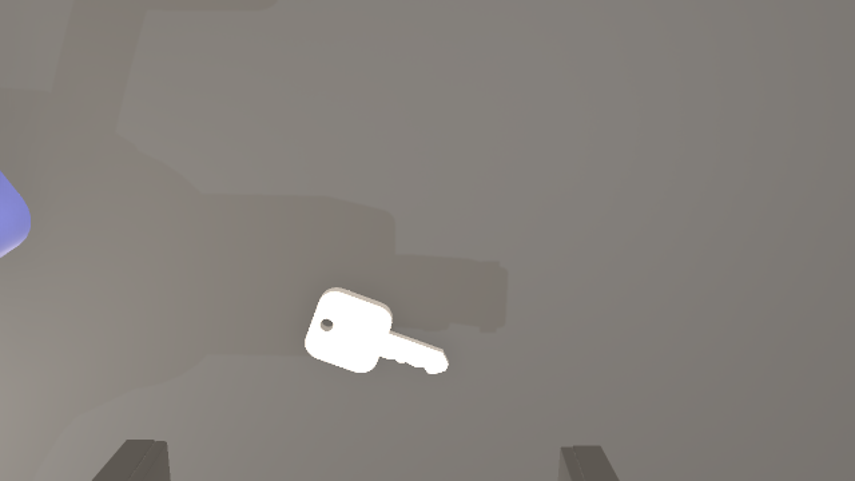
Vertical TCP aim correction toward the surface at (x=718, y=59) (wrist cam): up
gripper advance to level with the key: 3.2 inches
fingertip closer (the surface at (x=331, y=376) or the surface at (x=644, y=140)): the surface at (x=331, y=376)
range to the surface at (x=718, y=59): 7.5 inches
